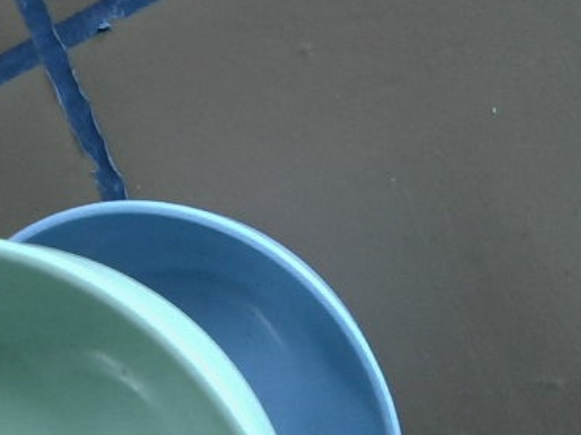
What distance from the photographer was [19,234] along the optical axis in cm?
23.5

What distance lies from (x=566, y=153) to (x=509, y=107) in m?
0.02

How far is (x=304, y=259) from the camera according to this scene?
9.42 inches

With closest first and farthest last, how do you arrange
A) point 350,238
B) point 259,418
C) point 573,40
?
point 259,418
point 573,40
point 350,238

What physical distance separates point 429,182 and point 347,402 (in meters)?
0.07

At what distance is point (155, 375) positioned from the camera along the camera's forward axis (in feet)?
0.61

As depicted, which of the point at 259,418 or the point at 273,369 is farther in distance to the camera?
the point at 273,369

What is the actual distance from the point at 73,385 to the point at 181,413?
30 millimetres

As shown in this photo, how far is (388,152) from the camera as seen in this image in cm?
23.0

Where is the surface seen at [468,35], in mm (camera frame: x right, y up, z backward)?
(53, 55, -220)

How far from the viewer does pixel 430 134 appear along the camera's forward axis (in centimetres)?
22.6

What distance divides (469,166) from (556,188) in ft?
0.08

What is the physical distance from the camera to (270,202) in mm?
239

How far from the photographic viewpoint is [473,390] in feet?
0.77

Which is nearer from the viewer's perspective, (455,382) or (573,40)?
(573,40)

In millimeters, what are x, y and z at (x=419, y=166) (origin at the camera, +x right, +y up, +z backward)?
(40, 16, -229)

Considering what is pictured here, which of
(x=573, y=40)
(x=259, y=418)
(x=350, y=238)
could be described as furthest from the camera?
(x=350, y=238)

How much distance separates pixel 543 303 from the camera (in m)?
0.23

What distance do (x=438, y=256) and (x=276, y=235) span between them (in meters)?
0.05

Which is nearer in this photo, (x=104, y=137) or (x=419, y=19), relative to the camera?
(x=419, y=19)

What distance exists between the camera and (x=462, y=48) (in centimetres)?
22.1

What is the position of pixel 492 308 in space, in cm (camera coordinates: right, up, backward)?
(6.1, -2.7, -23.1)

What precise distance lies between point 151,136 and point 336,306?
0.271ft
